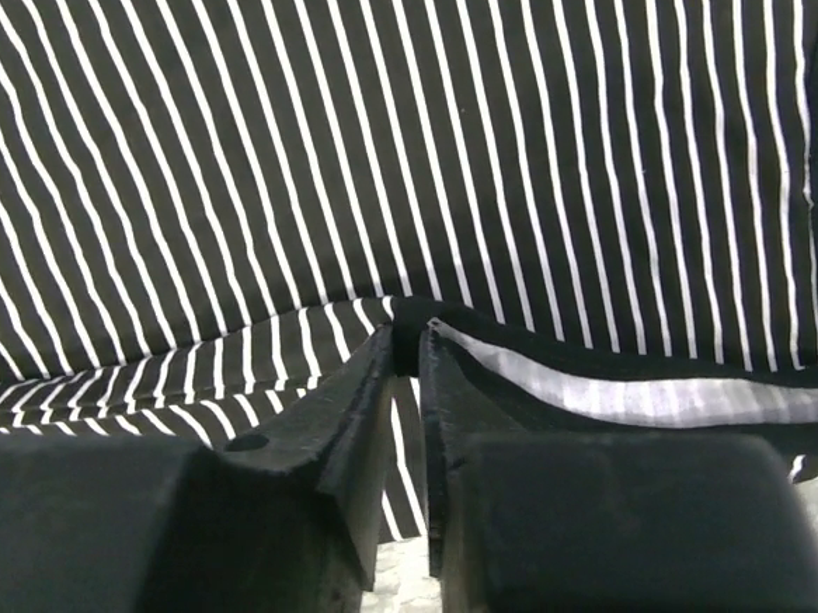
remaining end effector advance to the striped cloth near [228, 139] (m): 0.061
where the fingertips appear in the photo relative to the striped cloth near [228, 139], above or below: below
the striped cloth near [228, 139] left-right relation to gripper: left
